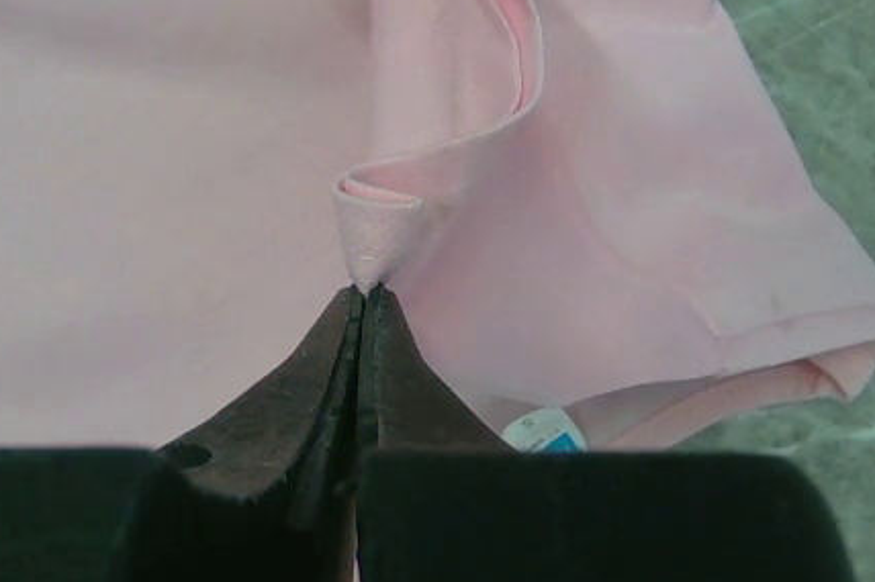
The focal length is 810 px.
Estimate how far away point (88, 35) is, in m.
0.25
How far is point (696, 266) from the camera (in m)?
0.26
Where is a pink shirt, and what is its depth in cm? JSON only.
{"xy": [33, 29], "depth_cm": 24.9}
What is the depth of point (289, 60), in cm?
25.4
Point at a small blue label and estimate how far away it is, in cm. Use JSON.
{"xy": [546, 429], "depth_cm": 25.8}
